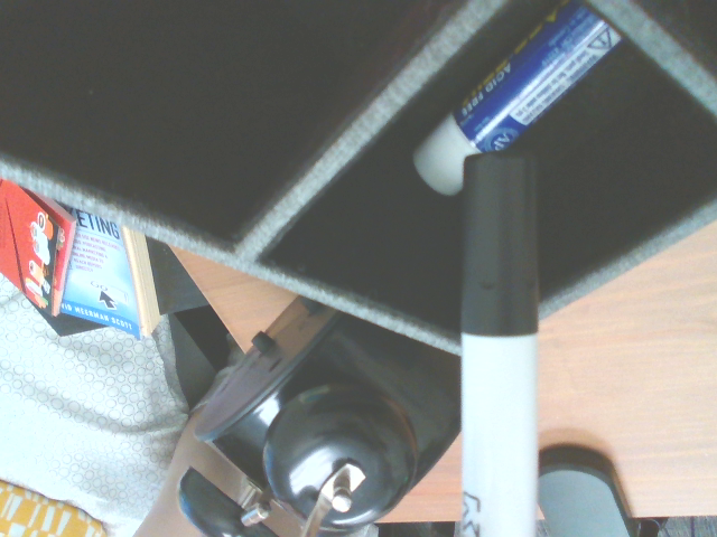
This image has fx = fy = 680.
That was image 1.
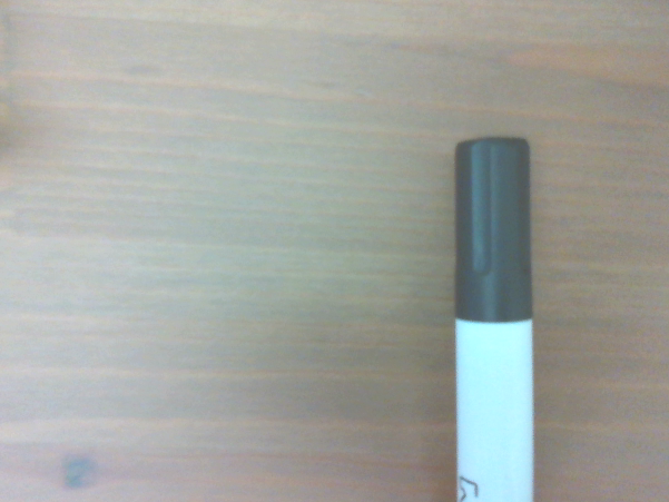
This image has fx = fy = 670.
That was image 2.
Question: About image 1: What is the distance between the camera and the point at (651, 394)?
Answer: about 27.1 cm

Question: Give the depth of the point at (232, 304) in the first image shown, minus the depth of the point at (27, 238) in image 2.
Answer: 13.1 cm

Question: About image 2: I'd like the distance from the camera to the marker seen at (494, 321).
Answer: about 14.3 cm

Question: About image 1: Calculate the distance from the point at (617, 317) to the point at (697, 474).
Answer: about 9.5 cm

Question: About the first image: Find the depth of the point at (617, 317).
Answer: about 25.2 cm

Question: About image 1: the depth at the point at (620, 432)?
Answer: about 28.8 cm

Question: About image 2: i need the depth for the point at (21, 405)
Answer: about 16.3 cm

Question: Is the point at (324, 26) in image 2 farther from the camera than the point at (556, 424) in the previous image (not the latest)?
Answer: no

